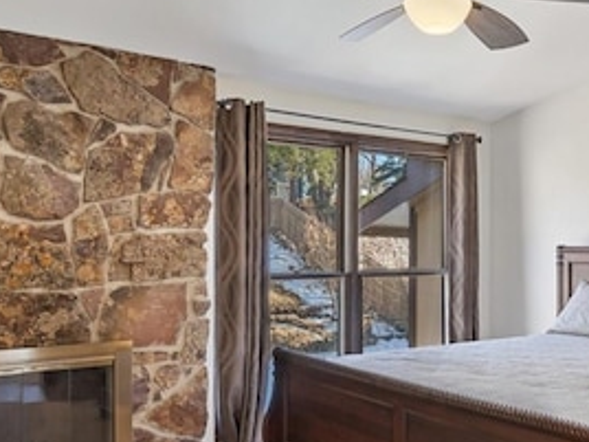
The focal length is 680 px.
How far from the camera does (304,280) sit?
4709 millimetres

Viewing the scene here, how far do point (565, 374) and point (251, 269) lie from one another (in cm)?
208

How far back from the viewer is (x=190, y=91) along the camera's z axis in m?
4.23

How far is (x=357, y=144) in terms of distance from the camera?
4.84m

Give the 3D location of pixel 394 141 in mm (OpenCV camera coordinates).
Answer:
(750, -579, 4973)

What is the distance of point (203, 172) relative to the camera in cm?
424

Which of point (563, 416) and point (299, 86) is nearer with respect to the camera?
point (563, 416)

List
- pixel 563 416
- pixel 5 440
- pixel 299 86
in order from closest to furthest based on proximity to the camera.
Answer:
1. pixel 563 416
2. pixel 5 440
3. pixel 299 86

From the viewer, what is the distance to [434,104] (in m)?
4.91

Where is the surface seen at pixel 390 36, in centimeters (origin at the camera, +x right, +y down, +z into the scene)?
(55, -103, 384)

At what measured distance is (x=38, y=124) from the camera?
387 centimetres

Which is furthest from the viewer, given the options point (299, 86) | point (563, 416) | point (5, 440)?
point (299, 86)

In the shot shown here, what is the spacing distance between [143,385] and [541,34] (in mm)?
3042

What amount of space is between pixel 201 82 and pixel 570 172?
2601 millimetres

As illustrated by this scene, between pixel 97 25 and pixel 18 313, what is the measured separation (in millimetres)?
1497

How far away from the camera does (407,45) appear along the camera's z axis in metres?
3.94

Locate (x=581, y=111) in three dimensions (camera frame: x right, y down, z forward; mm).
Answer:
(2063, -803, 4619)

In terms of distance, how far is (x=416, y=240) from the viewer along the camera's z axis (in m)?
5.19

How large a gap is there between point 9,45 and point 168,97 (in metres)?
0.78

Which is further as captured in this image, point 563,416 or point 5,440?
point 5,440

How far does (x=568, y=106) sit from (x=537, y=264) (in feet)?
3.99

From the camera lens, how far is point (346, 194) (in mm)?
4830
